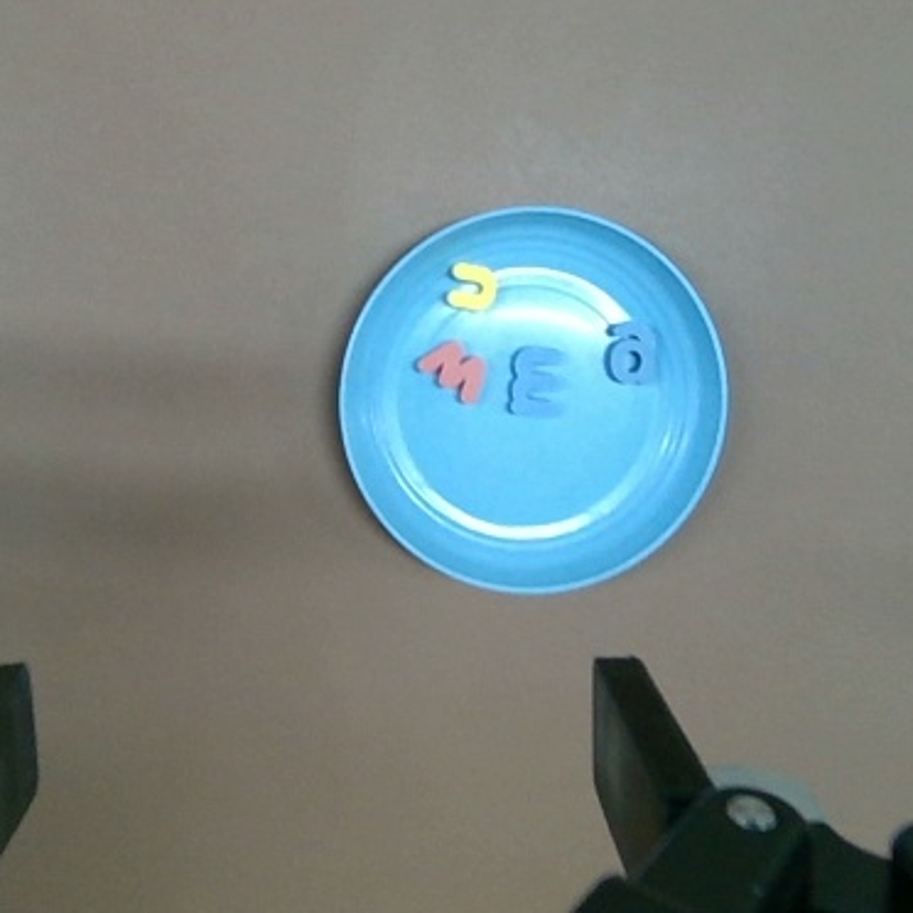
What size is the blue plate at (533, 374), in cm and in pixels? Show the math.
Actual size ≈ 19.6 cm
Opposite edges: (339, 401), (725, 401)
Apparent size = 725 - 339 = 386 px
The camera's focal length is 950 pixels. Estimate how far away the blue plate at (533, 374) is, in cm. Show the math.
Distance from the camera = focal length * actual size / apparent size = 950 * 19.6 / 386 = 48.2 cm
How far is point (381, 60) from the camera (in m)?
0.497
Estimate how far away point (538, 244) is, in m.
0.492
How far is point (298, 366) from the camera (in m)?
0.503
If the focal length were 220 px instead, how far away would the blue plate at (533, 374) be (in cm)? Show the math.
Distance from the camera = focal length * actual size / apparent size = 220 * 19.6 / 386 = 11.2 cm
